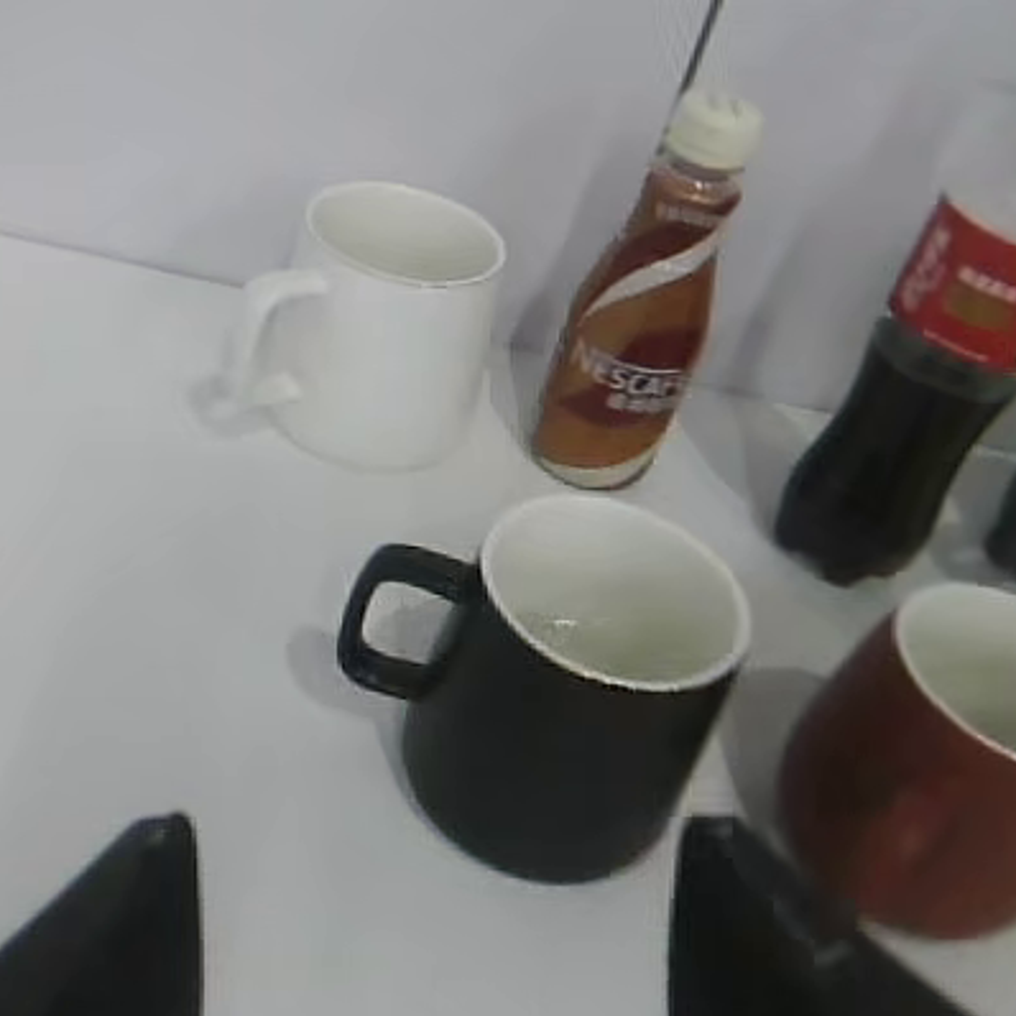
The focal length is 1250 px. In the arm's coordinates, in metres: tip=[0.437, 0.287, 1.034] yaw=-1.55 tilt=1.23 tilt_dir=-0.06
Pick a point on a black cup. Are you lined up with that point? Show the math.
Black cup: at (567, 695)
Where the gripper would land if lowered straight down: below the image
Offset right in the image ≈ 0.069 m
Offset up in the image ≈ 0.161 m
Image right, in the arm's axes = (cos(yaw), sin(yaw)) = (cos(-1.55), sin(-1.55)) = (0.021, -1.000)
Image up, in the arm's axes = (-sin(yaw), cos(yaw)) = (1.000, 0.021)
Move = offset right × image right + offset up × image up = 0.069 × (0.021, -1.000) + 0.161 × (1.000, 0.021) = (0.162, -0.066) m
Target = tip + move = (0.437, 0.287) + (0.162, -0.066) = (0.599, 0.221) m
Length of the move = √(0.162² + (-0.066)²) = 0.175 m
Lined up (within 0.02 m)? 0.175 ≥ 0.02, so no
